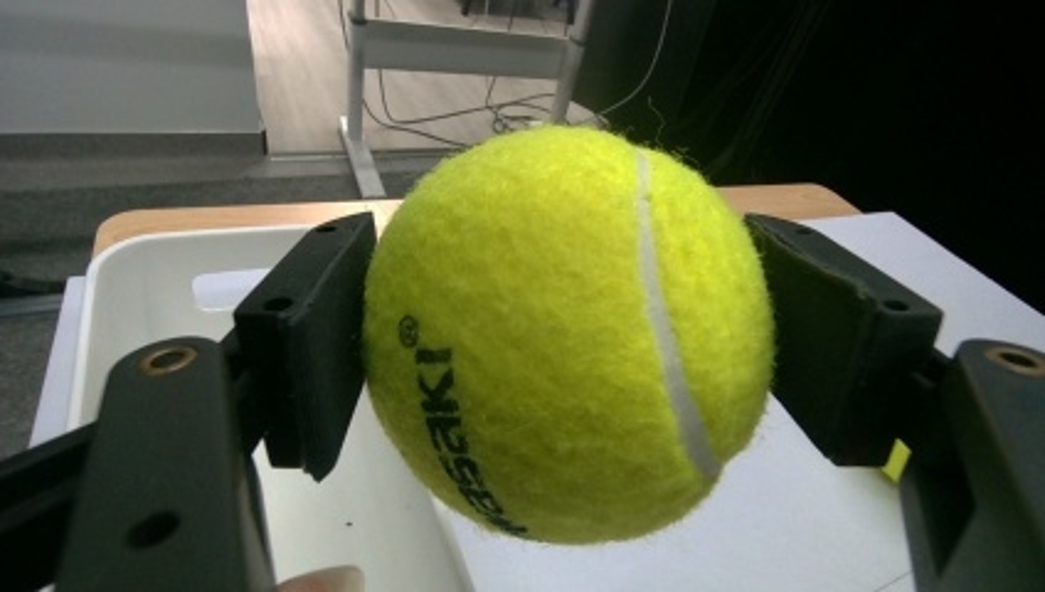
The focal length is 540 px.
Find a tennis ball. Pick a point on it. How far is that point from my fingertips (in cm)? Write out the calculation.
Where the fingertips would meet: pixel (546, 273), depth ≈ 10.8 cm
Tennis ball: pixel (568, 326), depth ≈ 6.0 cm
Ahead = object depth - fingertip depth = 6.0 - 10.8 = -4.8 cm
Right of the fingertips ≈ 0.0 cm
Down from the fingertips ≈ 0.8 cm
Straight-line distance = √(ahead² + right² + down²) = √((-4.8)² + 0.0² + 0.8²) = 4.9 cm
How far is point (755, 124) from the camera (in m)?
1.611
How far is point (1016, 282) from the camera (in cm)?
106.5
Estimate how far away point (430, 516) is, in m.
0.165
